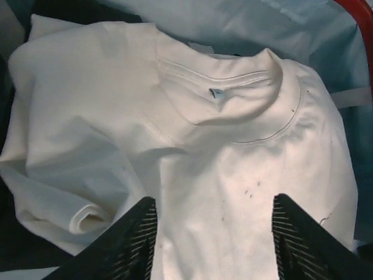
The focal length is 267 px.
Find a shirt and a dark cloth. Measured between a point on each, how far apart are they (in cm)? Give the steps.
Shirt: at (198, 157), depth ≈ 22.4 cm
Dark cloth: at (75, 4), depth ≈ 22.2 cm
Gap in the image plane ≈ 16.5 cm
Depth gap = 22.4 - 22.2 = 0.2 cm
Distance = √(gap in the image plane² + depth gap²) = √(16.5² + 0.2²) = 16.5 cm
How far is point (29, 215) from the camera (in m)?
0.16
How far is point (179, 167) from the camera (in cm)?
21.4
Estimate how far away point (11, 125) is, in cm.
17.3
